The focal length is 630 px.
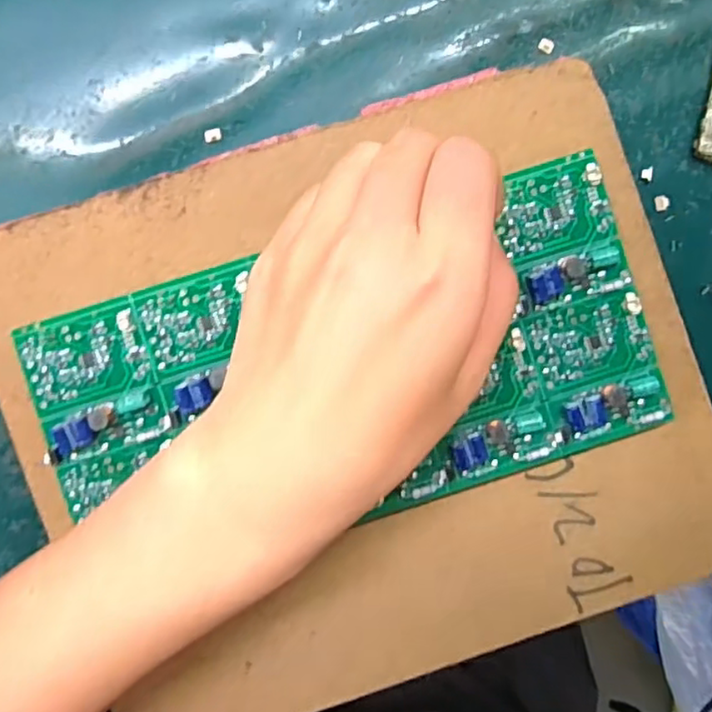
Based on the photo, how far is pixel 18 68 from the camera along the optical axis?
0.249 m

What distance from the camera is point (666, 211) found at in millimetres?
258

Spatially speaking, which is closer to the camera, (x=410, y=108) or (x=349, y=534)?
(x=410, y=108)

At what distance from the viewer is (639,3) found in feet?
0.809

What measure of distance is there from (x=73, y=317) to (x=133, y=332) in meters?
0.023

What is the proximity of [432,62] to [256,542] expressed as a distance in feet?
0.640

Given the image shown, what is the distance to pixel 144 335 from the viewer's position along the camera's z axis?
0.774 ft

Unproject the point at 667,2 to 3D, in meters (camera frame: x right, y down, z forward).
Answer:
(0.130, -0.149, 0.246)

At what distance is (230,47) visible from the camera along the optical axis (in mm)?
247

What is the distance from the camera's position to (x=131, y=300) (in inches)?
9.23

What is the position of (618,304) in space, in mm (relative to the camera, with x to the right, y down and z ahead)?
(98, -21, 234)

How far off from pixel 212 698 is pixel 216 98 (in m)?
0.236

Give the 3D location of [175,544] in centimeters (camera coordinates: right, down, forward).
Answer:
(-4.8, 4.8, 17.5)

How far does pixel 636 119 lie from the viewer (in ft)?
0.831

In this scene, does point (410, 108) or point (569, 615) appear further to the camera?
point (569, 615)

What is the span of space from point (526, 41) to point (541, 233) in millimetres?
86

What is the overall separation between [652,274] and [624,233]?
0.019 meters

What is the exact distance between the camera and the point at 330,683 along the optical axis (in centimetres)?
26.2

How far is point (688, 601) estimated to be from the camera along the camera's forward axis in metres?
0.664

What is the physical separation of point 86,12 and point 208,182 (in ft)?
0.301
